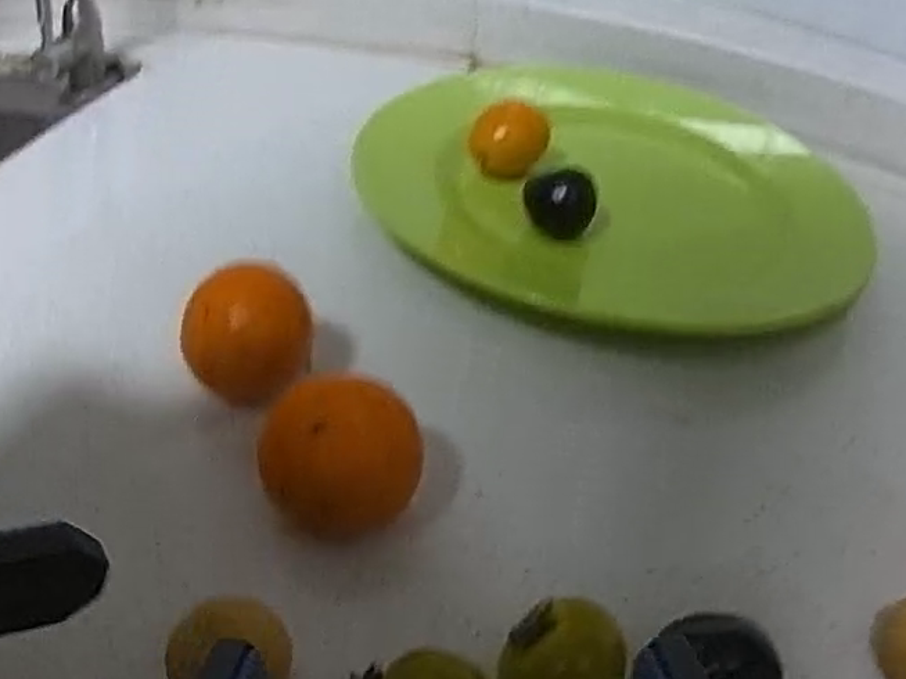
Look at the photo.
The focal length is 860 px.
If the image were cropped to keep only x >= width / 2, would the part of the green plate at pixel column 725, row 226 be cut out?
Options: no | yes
no
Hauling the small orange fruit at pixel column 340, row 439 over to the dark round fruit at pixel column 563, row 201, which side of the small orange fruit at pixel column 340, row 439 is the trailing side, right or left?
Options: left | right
left
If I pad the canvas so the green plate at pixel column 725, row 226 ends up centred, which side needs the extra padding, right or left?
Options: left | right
right
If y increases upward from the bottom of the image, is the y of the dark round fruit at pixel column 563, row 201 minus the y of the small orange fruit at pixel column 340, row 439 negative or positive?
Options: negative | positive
positive
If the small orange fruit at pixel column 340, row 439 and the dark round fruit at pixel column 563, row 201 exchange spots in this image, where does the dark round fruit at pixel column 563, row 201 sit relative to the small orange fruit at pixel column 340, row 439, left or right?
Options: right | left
left
